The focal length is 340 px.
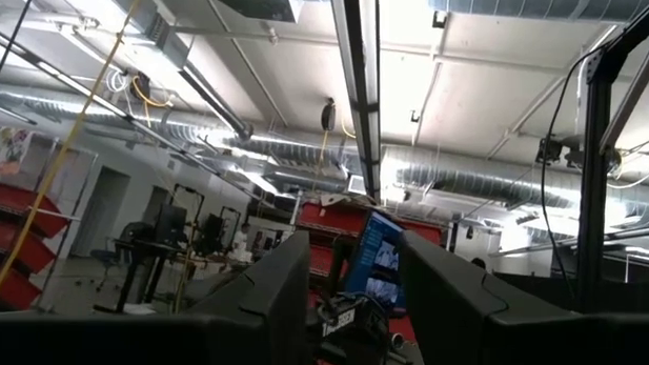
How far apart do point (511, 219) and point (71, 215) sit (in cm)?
536.2

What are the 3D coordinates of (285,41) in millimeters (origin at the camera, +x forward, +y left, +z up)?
(3126, 355, 1285)

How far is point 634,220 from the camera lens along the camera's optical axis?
3.743 metres

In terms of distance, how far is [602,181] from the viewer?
2.344 ft

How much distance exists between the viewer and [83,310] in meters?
3.601

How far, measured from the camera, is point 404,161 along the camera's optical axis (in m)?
4.316

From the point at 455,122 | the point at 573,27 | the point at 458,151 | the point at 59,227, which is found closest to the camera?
the point at 573,27

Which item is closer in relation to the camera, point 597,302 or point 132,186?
point 597,302

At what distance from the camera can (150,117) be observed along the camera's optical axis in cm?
474.0

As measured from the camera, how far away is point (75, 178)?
10.814 feet

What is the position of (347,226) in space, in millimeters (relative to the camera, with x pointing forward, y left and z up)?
(2549, -173, -330)

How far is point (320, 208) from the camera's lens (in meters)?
2.645

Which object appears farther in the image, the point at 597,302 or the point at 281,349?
the point at 597,302

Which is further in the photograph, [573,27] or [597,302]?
[573,27]

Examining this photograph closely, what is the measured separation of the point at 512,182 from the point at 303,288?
15.139ft

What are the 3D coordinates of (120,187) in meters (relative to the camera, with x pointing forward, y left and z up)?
(4.884, 2.940, -0.076)

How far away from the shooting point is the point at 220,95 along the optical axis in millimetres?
4365

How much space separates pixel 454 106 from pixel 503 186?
144.6 centimetres

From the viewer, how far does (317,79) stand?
3.580 m

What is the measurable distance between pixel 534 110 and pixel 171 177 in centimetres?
480.5

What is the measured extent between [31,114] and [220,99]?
7.132 feet

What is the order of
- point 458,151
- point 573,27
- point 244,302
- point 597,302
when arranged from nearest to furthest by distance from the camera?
point 244,302 → point 597,302 → point 573,27 → point 458,151

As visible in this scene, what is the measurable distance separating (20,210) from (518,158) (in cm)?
505.4
